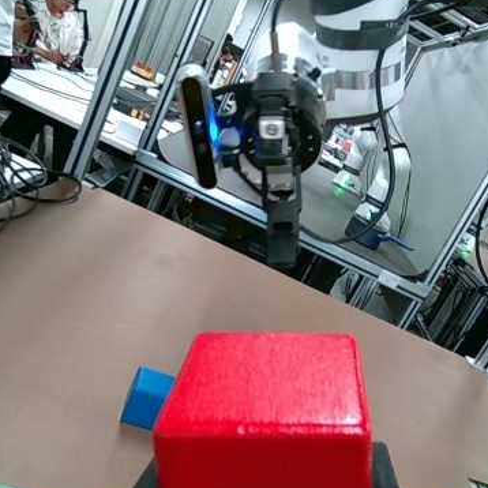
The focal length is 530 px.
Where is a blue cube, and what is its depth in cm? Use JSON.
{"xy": [147, 398], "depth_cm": 61.5}
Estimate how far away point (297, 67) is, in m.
0.55
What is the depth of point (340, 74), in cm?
57.4
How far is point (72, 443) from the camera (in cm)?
55.6
